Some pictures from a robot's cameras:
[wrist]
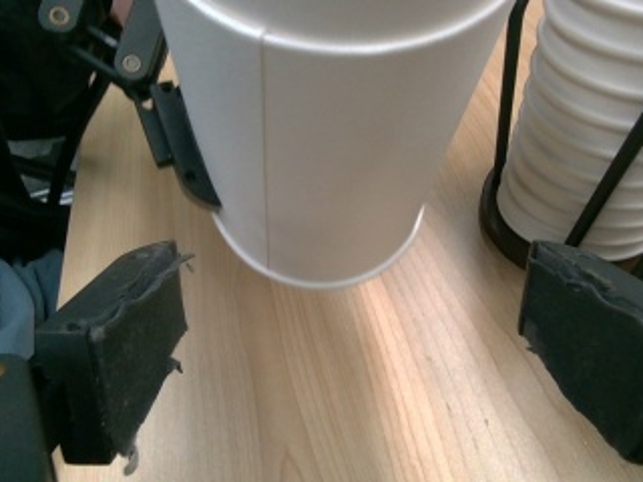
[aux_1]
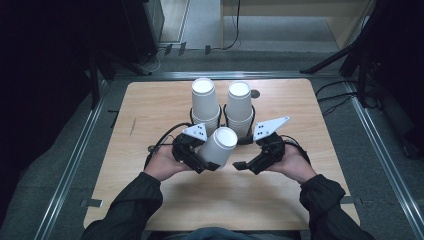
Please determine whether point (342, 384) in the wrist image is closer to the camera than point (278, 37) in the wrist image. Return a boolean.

false

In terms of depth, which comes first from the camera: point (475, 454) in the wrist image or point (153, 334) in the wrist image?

It looks like point (153, 334) in the wrist image is nearer.

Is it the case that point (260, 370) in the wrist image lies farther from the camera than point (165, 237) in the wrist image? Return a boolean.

false

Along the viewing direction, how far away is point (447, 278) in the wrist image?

I'd estimate 252 millimetres.

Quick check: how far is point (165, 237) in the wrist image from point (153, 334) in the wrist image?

I get 234 millimetres.

